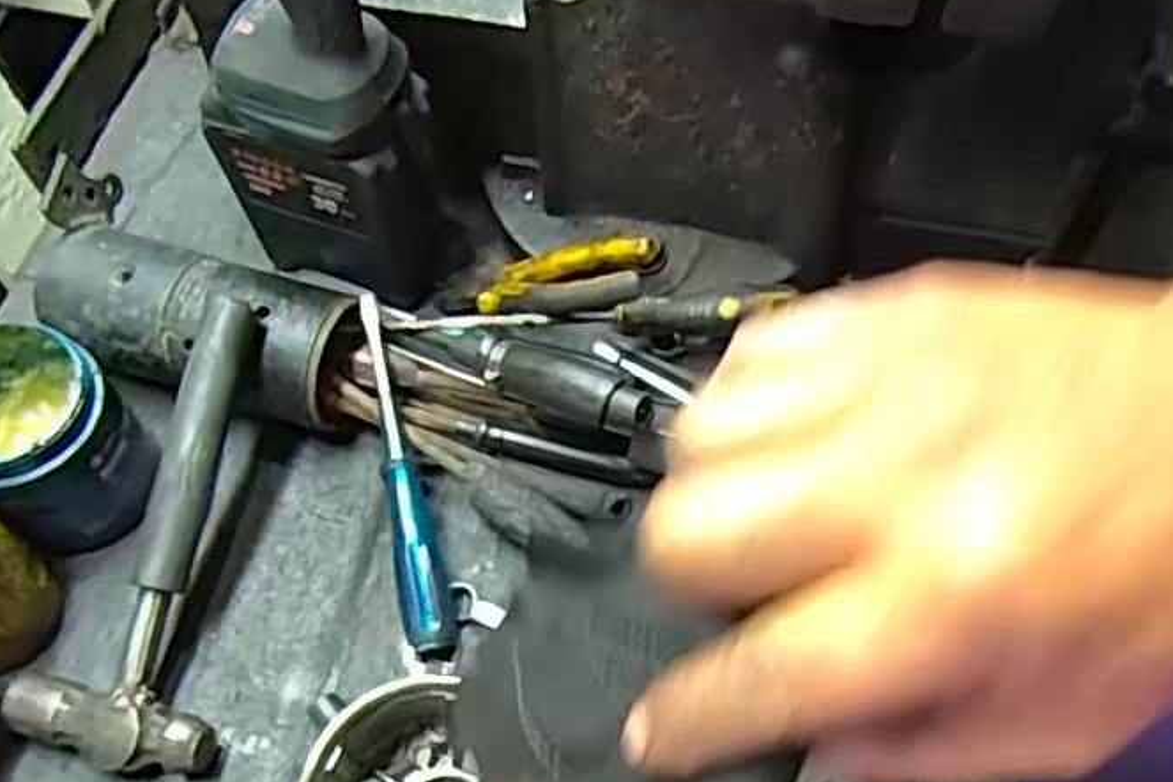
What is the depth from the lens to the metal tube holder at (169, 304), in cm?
58.2
